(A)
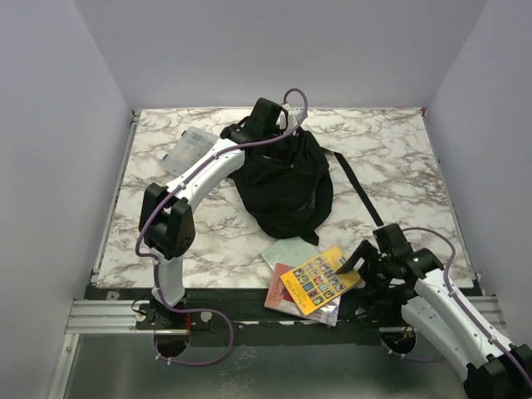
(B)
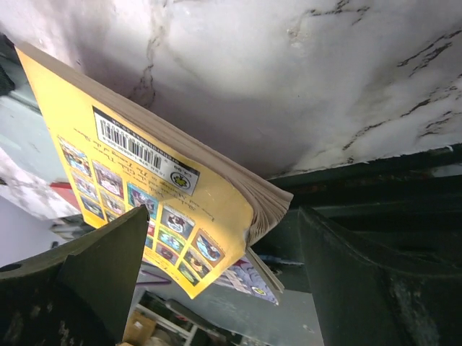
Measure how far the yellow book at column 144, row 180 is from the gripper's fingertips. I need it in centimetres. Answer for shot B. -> 4.3 cm
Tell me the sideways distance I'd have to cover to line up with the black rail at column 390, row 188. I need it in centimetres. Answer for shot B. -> Right by 7.4 cm
